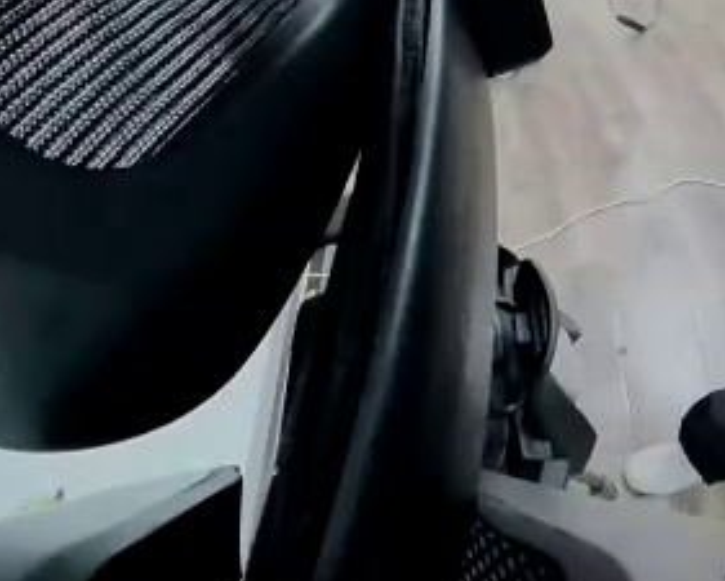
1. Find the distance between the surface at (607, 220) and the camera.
Close to 105.1 centimetres.
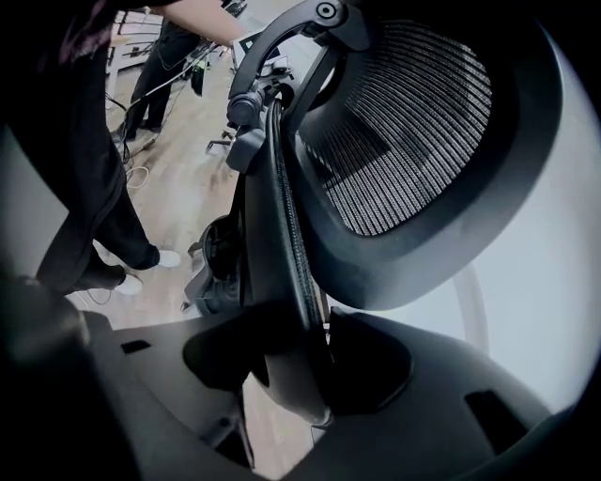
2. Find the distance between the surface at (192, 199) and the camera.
Close to 96.8 centimetres.
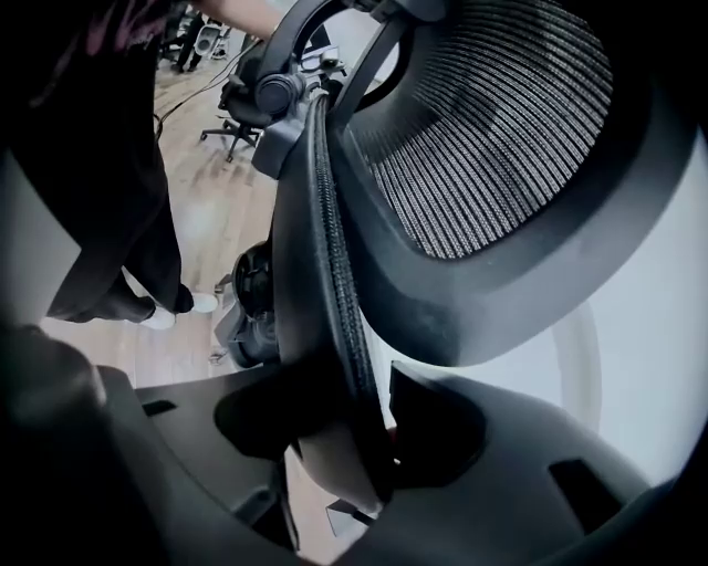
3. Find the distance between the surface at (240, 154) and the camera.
Close to 116.4 centimetres.
